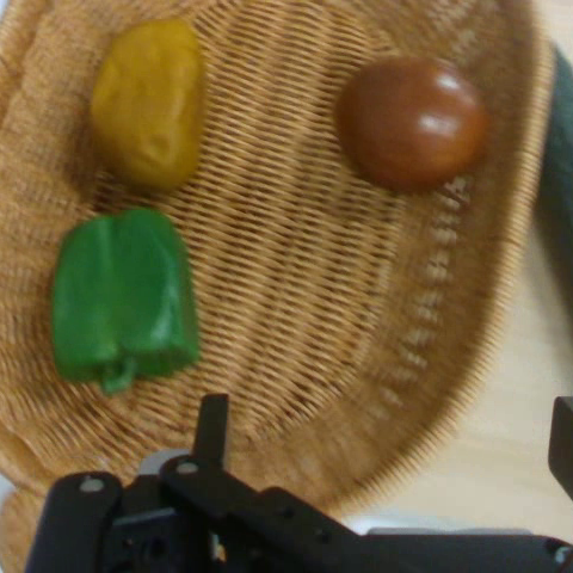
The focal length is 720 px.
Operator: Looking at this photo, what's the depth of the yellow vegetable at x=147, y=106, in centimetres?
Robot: It's about 35.8 cm away.
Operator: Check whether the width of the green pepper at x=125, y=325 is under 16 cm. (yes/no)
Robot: yes
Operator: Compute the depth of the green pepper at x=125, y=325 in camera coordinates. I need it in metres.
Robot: Somewhere near 0.323 m.
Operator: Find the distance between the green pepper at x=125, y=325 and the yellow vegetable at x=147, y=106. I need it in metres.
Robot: 0.112 m
